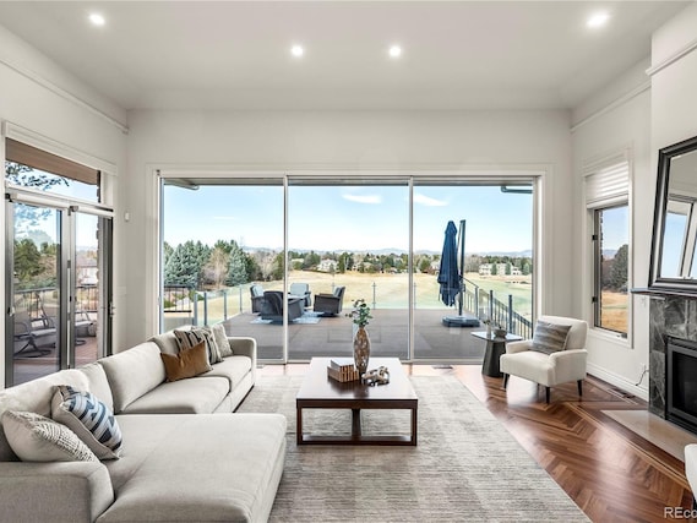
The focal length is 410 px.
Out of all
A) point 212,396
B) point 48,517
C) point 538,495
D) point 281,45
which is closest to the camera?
point 48,517

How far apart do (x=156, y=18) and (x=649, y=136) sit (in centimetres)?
485

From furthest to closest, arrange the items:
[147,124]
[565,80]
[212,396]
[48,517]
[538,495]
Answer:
1. [147,124]
2. [565,80]
3. [212,396]
4. [538,495]
5. [48,517]

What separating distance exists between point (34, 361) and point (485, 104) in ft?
19.5

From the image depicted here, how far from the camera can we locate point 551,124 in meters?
5.53

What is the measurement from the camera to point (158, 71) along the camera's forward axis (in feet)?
15.1

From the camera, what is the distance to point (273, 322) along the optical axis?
576 cm

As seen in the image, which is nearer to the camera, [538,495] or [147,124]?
[538,495]

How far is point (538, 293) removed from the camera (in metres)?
5.68

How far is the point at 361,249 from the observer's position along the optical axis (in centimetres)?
570

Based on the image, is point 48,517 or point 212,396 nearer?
point 48,517

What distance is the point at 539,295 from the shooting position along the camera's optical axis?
565cm

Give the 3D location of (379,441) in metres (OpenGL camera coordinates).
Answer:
(0.23, -1.35, -3.05)

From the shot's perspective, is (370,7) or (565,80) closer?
(370,7)

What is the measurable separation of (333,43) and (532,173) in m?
3.23

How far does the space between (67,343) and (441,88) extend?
205 inches

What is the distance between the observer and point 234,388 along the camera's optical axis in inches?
144

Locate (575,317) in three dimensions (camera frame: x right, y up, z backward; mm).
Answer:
(3059, -762, -5468)

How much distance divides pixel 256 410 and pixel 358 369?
1.06 metres

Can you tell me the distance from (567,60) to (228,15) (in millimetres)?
3434

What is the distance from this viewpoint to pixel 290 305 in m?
5.77

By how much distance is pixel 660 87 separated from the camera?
11.9 feet

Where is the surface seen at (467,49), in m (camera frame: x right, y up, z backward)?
(1.19, 2.11, -4.05)
